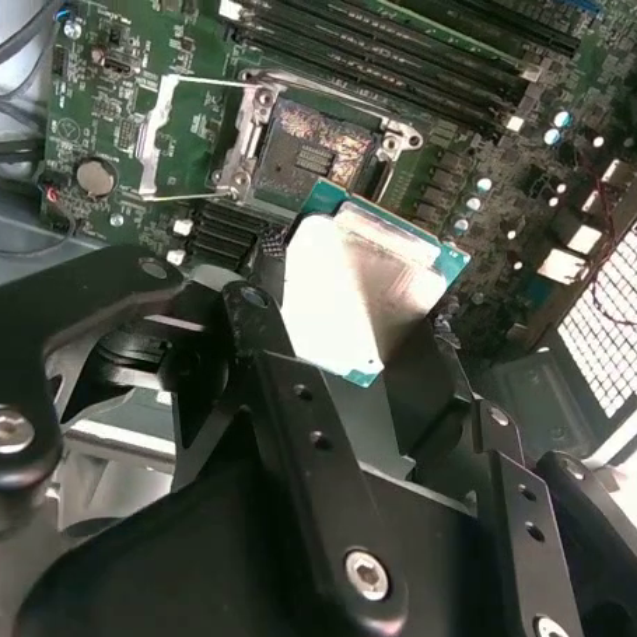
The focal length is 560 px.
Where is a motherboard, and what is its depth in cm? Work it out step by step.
Position in the image: (472, 118)
Opposite edges: (42, 177), (627, 177)
Apparent size = 627 − 42 = 585 px
Actual size ≈ 31.6 cm
Depth = focal length × actual size ÷ apparent size = 560 × 31.6 ÷ 585 = 30.2 cm
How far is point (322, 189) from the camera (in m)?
0.132
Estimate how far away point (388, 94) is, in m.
0.284
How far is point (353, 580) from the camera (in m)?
0.060
